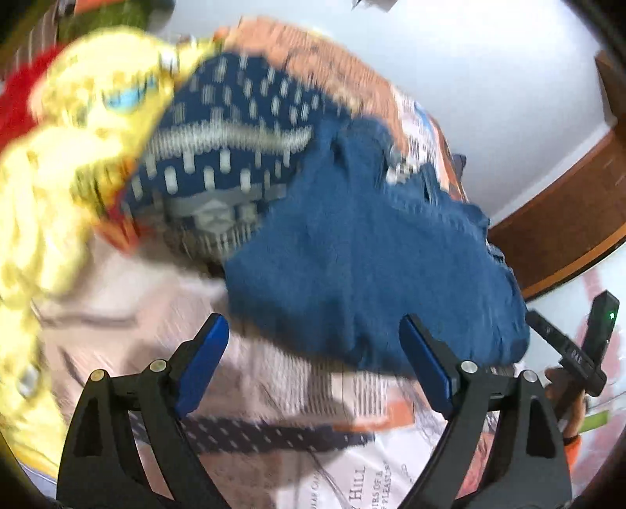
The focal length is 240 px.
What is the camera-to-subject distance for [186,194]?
13.7 centimetres

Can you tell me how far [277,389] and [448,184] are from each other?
1.942ft

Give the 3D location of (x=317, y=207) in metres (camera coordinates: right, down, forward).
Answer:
(0.002, -0.031, 0.161)

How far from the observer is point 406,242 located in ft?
0.752

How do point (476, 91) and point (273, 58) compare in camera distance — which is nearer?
point (273, 58)

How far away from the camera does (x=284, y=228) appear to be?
14.9 centimetres

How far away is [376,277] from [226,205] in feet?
0.413

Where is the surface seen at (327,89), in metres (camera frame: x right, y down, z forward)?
(0.028, -0.325, 0.400)

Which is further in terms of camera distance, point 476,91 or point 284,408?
point 476,91

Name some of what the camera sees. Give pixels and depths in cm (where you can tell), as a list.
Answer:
- navy dotted garment (227, 149): 15.6 cm
- printed bedsheet (297, 396): 15.2 cm
- yellow garment (59, 176)
- red cloth (20, 106)

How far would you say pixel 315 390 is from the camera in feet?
0.516

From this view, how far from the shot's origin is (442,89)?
1.012 m

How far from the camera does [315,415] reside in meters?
0.144

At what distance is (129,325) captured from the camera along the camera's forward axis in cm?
14.0

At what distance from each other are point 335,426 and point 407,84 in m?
1.507

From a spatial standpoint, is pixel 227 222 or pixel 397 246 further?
pixel 397 246

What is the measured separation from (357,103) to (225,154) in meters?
0.428

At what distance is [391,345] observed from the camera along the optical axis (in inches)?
6.29
